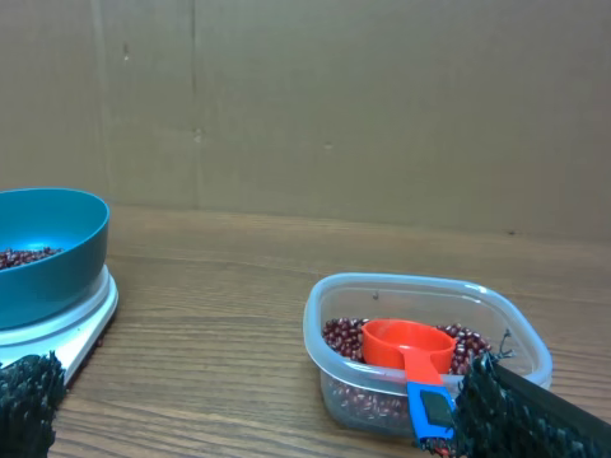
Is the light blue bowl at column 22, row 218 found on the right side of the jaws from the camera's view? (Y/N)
N
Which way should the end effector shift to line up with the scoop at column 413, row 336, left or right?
right
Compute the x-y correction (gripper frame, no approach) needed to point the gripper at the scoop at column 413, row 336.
right: 4.5 inches; down: 5.5 inches
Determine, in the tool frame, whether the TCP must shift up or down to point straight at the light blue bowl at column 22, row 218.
down
